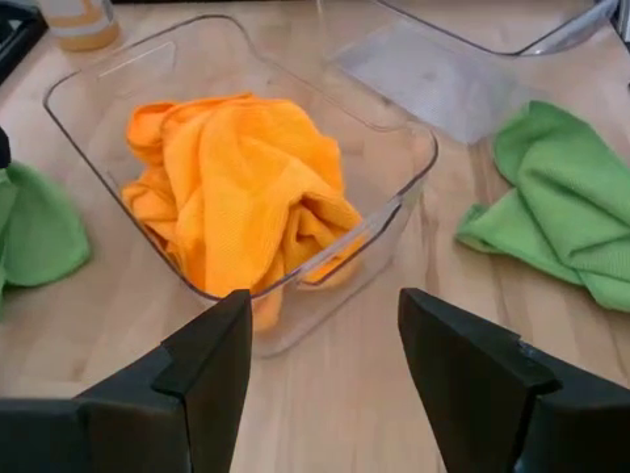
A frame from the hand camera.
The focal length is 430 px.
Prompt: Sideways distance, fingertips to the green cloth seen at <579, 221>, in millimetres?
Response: 196 right

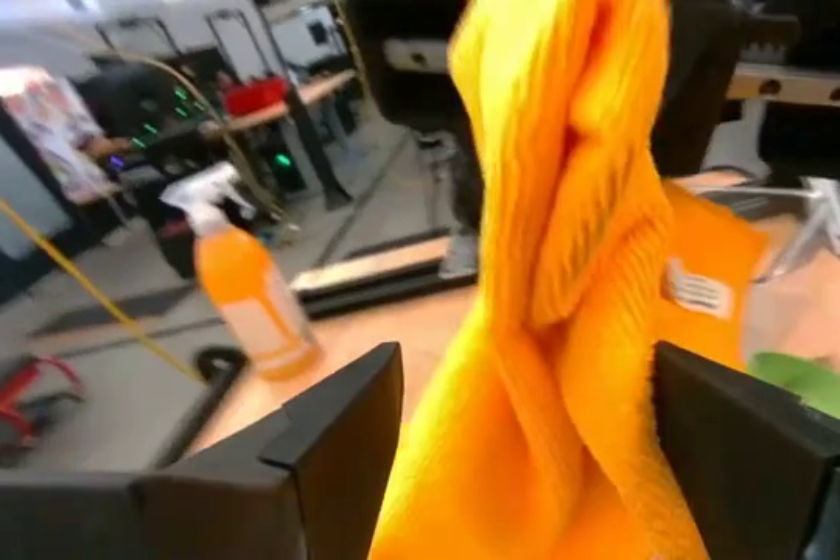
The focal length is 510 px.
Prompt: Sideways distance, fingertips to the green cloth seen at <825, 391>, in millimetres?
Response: 231 right

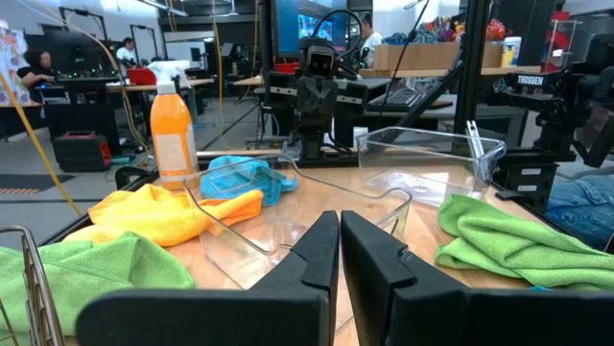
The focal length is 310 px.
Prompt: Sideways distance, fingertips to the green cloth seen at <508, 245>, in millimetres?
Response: 226 right

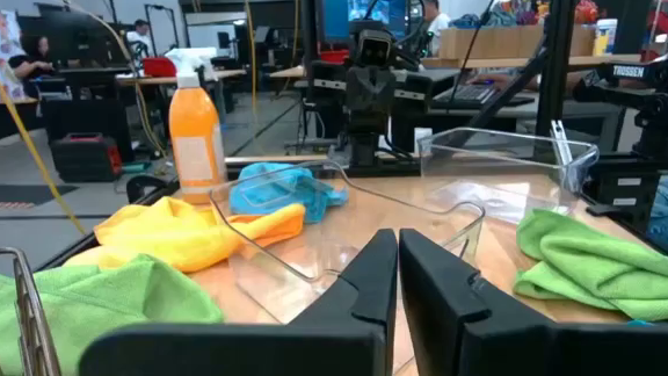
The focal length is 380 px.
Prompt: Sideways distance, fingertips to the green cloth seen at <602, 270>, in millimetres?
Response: 227 right

